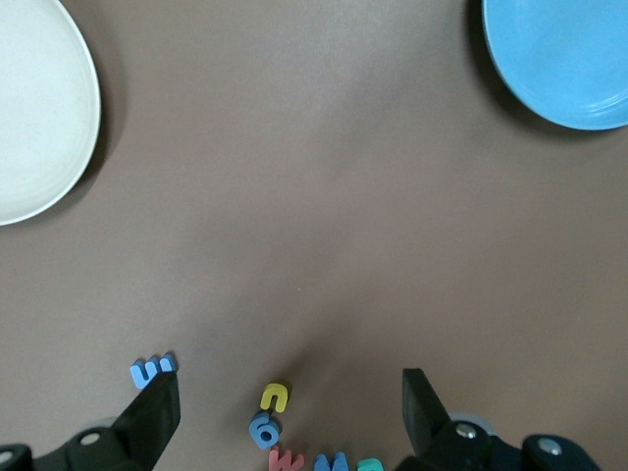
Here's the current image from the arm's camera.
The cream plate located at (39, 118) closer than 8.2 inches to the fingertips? No
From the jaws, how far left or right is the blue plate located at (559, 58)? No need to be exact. Right: 8 inches
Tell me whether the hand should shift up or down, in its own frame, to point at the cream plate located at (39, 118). Up
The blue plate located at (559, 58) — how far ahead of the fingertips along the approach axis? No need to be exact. About 6 inches
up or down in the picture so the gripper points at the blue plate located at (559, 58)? Up
